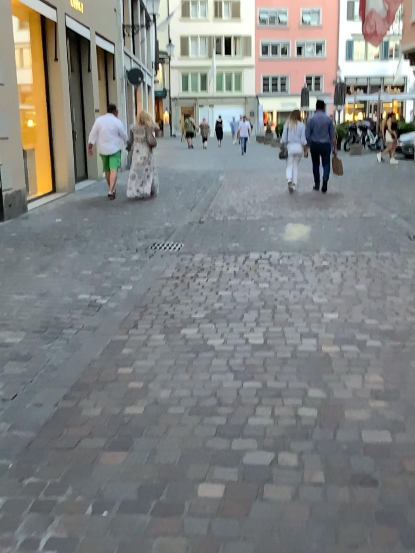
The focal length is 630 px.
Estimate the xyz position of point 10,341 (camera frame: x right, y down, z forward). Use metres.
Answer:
(-1.23, 0.40, 3.97)

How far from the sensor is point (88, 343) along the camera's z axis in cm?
394

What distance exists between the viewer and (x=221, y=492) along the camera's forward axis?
2.30 m

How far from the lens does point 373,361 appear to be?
11.4ft

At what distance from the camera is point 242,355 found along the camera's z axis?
3.63m

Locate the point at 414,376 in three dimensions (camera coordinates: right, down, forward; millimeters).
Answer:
(1051, 508, 3264)

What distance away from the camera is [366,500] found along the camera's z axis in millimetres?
2232

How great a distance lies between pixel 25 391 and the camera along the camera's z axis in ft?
10.7

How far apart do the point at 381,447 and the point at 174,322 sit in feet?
6.31

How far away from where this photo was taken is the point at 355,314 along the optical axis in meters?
4.22

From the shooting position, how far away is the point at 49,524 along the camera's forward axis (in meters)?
2.16

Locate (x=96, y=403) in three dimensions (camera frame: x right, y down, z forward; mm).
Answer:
(-538, 615, 3117)

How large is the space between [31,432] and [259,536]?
4.03ft

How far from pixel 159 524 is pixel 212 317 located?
225cm

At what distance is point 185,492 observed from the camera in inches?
90.9
